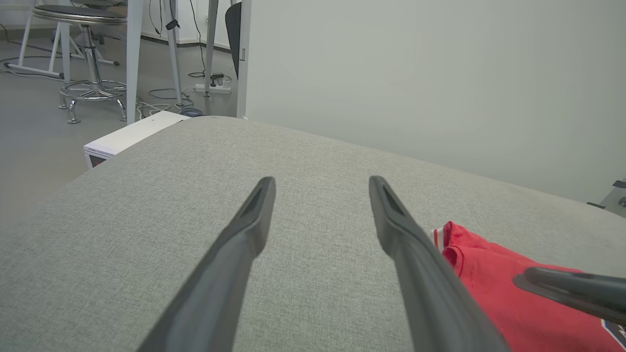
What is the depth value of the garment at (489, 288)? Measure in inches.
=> 9 inches.
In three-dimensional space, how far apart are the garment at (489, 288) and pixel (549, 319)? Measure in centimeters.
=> 7 centimeters.
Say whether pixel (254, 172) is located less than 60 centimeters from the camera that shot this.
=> Yes.
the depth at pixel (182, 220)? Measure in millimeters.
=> 261 millimeters.
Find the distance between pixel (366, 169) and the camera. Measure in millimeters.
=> 414 millimeters.
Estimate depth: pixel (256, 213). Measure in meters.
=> 0.08 meters.
